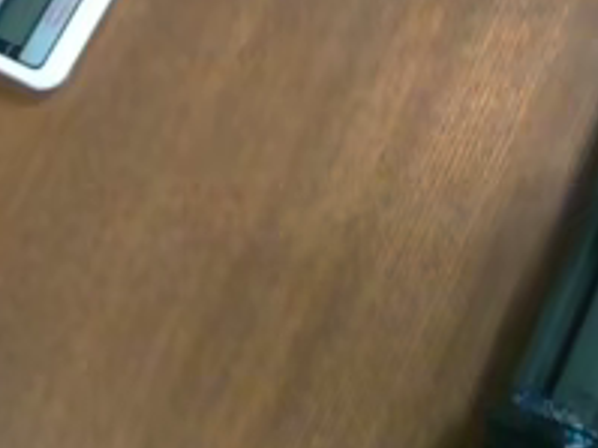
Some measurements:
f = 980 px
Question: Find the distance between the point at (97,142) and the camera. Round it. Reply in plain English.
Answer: Along the camera's viewing axis, the point at (97,142) is 0.43 m out.

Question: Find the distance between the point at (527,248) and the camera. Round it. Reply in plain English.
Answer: Along the camera's viewing axis, the point at (527,248) is 0.38 m out.

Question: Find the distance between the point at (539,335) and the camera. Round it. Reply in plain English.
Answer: Along the camera's viewing axis, the point at (539,335) is 0.35 m out.

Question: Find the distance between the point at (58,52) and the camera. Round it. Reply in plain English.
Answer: Along the camera's viewing axis, the point at (58,52) is 0.44 m out.

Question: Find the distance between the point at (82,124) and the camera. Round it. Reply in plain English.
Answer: Along the camera's viewing axis, the point at (82,124) is 0.44 m out.

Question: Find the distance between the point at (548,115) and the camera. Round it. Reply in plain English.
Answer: Along the camera's viewing axis, the point at (548,115) is 0.39 m out.

